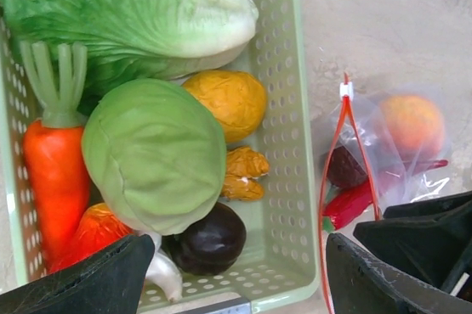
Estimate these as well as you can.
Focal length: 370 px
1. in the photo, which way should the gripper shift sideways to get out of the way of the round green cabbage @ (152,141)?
Right.
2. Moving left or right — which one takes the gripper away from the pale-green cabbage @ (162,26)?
Right.
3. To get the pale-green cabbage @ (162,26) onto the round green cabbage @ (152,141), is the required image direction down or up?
Down.
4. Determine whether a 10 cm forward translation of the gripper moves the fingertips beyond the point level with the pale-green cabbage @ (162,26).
No.
